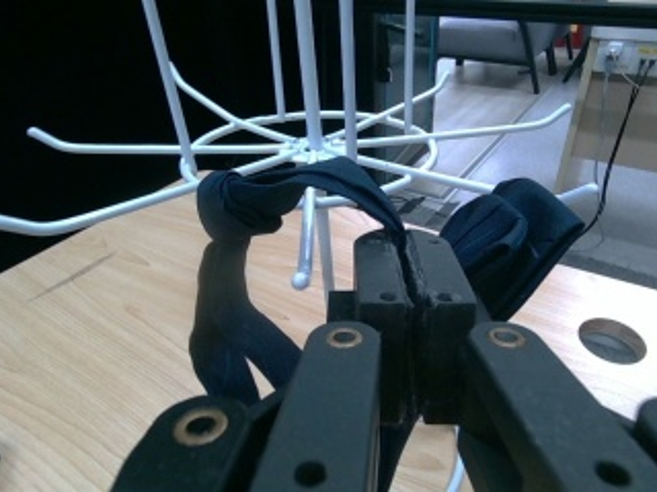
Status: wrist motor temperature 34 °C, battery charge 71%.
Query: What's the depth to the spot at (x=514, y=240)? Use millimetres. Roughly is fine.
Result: 111 mm
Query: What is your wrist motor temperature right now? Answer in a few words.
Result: 34 °C
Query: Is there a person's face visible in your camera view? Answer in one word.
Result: No
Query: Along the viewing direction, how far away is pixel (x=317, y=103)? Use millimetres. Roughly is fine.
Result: 174 mm
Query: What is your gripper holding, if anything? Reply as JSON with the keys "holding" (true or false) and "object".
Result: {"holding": true, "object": "dark blue strip of fabric"}
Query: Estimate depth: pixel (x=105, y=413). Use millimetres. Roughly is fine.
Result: 327 mm
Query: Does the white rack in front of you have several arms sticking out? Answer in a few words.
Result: Yes, it has several arms.
